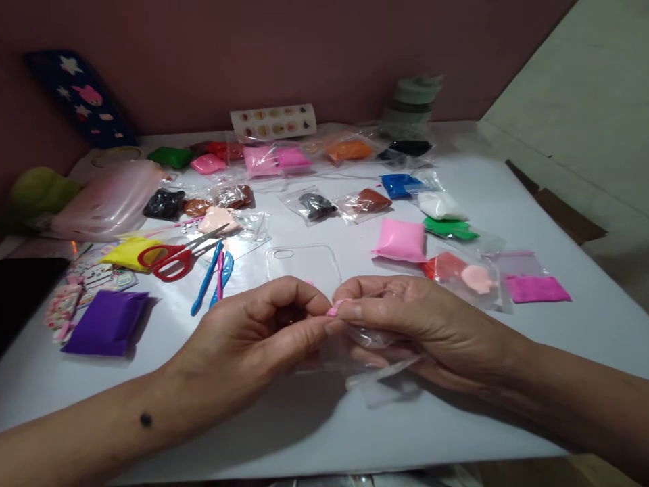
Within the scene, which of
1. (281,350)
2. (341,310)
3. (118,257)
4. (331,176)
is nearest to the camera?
(281,350)

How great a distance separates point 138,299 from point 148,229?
0.125 m

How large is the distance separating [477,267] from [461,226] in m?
0.079

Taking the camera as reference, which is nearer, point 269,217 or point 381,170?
point 269,217

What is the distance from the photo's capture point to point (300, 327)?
12.2 centimetres

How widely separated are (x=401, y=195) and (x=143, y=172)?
0.364m

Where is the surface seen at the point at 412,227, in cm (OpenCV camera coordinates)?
(9.7, -2.3, 25.5)

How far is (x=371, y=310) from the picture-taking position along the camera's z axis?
0.126 metres

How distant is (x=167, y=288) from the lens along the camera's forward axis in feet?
0.673

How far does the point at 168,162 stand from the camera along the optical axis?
30.8 centimetres

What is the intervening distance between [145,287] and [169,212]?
0.421 feet

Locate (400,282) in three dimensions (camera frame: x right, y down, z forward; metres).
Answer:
(0.052, 0.036, 0.158)

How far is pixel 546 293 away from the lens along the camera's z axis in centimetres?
24.2

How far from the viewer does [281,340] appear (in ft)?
0.375

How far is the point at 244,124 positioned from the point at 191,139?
12.7cm

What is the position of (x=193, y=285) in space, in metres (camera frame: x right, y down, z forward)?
(-0.140, 0.060, 0.212)

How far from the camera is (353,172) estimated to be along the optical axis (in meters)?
0.348

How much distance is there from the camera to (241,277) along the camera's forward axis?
21.9cm

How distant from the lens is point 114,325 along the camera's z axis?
0.162 m

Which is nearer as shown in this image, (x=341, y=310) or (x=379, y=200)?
(x=341, y=310)

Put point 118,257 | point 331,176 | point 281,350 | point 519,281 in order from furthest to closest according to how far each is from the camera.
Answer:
point 331,176, point 519,281, point 118,257, point 281,350

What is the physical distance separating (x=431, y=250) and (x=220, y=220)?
25.3cm

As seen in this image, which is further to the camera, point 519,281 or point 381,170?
point 381,170
